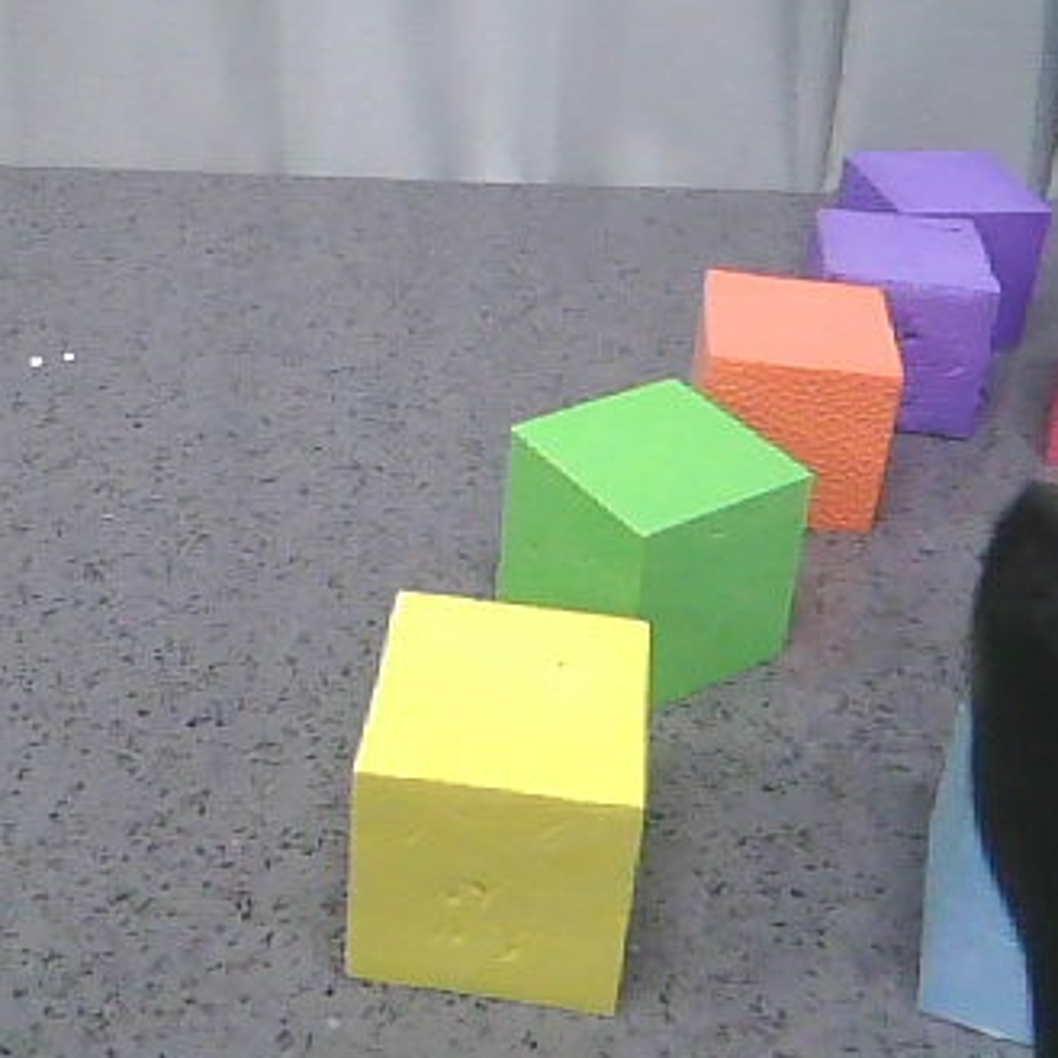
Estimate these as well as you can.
Q1. Suppose the image is rotated 180 degrees. Which of the purple cube at pixel <963, 184> or the yellow cube at pixel <500, 770> would end up nearer the bottom edge?
A1. the purple cube

Q2. Stretching a string straight from the camera to each, which of the big orange cube at pixel <799, 358> or the yellow cube at pixel <500, 770> needs more string?
A2. the big orange cube

Q3. From the camera's viewpoint, should the purple cube at pixel <963, 184> be moved left or right to close the sideways gap to the yellow cube at pixel <500, 770>?
A3. left

Q4. If the robot visits the purple cube at pixel <963, 184> first and then the big orange cube at pixel <799, 358>, which way does it travel between them, left or right?
A4. left

Q5. If an object at the centre and the big orange cube at pixel <799, 358> were listed from right to left, would the big orange cube at pixel <799, 358> be listed before or after the centre object?
A5. before

Q6. In a Cartesian frame with y pointing up over the image, would subtracting the y of the yellow cube at pixel <500, 770> from the y of the purple cube at pixel <963, 184> give a negative or positive number?
A6. positive

